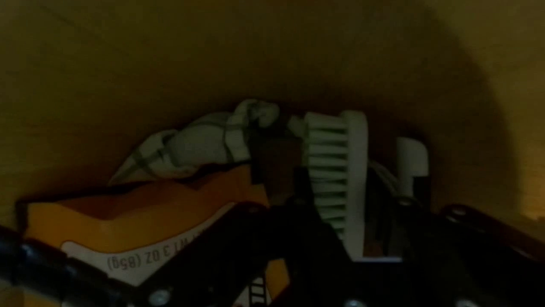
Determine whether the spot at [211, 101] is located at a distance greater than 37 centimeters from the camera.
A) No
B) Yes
A

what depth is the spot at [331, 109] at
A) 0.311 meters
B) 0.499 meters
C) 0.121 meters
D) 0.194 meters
D

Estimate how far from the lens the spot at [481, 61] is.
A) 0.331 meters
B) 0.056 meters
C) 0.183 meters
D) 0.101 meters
D

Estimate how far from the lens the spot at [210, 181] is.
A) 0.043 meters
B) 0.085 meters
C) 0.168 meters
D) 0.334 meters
C

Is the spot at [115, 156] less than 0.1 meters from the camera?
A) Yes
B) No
B

